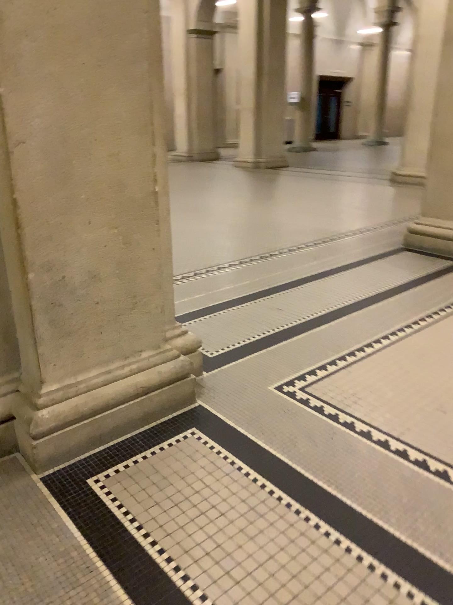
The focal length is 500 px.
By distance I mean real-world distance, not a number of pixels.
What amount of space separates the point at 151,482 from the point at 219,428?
0.41 meters

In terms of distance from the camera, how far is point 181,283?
3748mm

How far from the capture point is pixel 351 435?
6.63 feet

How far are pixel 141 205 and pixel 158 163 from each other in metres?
0.18

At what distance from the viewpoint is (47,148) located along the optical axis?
1599mm

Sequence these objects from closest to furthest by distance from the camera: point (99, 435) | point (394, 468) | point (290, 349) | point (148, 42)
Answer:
point (148, 42), point (394, 468), point (99, 435), point (290, 349)

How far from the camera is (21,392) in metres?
1.90

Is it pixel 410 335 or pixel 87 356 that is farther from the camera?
pixel 410 335

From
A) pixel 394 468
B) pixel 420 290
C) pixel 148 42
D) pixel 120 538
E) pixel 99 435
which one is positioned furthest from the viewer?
pixel 420 290

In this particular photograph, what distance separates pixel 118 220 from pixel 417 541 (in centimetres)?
144

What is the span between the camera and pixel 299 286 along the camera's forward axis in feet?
12.3

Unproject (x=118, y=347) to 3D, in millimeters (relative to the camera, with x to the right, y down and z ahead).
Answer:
(-425, 203, 1986)

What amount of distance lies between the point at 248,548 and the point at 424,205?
4.20 metres

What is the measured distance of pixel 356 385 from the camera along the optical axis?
2.40 meters

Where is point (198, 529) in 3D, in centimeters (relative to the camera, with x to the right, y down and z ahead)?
(-8, 72, 155)

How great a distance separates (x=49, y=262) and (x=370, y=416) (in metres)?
1.44

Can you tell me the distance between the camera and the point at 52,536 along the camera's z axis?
1.52m

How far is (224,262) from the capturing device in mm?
4270

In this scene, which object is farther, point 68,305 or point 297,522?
point 68,305

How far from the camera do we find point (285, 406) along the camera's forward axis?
2211 mm

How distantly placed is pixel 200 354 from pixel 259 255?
6.64 feet

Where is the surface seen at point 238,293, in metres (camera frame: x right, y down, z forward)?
(0.09, -0.02, 3.58)

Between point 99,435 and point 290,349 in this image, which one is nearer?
point 99,435
